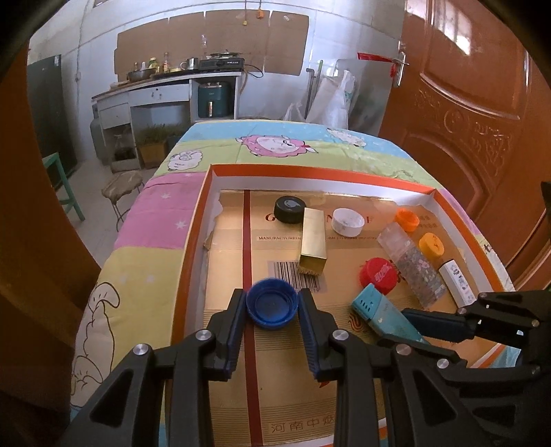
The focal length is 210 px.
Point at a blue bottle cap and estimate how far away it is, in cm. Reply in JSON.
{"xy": [272, 300], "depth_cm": 12.6}
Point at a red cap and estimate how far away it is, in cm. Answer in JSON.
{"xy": [377, 272], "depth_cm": 14.2}
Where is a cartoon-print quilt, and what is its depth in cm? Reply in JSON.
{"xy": [131, 303], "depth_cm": 11.9}
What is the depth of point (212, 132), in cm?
37.0
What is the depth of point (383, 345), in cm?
10.6
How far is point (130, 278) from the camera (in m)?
0.132
